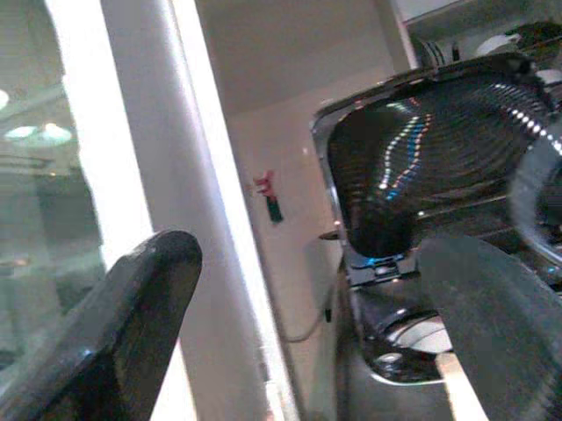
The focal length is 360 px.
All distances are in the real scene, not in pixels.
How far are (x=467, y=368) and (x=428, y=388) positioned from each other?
31.8 centimetres

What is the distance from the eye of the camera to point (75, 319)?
6.2 cm

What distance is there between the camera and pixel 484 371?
0.242 feet

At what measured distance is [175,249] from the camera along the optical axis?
8.5 centimetres

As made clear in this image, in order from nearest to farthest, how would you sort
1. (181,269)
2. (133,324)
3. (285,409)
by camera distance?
(133,324) → (181,269) → (285,409)

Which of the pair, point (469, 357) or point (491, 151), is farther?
point (491, 151)

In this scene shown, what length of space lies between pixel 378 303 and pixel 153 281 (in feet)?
2.276

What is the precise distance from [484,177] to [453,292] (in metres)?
0.706

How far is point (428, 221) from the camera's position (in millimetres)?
717

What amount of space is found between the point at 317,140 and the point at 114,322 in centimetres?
79.7

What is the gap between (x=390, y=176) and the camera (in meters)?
0.728

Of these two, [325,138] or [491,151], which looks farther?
[325,138]

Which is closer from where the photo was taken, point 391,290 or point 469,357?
point 469,357

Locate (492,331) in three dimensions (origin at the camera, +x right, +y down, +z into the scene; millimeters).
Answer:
(41, 23, 69)

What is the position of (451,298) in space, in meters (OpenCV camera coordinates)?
(0.040, 0.020, 0.085)

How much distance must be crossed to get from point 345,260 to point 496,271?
2.337 ft

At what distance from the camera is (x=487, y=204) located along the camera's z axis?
70.1 centimetres

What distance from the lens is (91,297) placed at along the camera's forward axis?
67 mm

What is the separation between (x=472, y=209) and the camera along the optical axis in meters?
0.706

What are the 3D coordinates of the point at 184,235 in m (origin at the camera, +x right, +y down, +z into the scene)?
(-0.027, 0.006, 0.098)

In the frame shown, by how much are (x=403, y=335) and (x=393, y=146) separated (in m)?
0.388

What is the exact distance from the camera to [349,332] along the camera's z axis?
456 millimetres

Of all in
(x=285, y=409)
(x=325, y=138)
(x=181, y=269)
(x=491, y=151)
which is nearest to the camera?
(x=181, y=269)
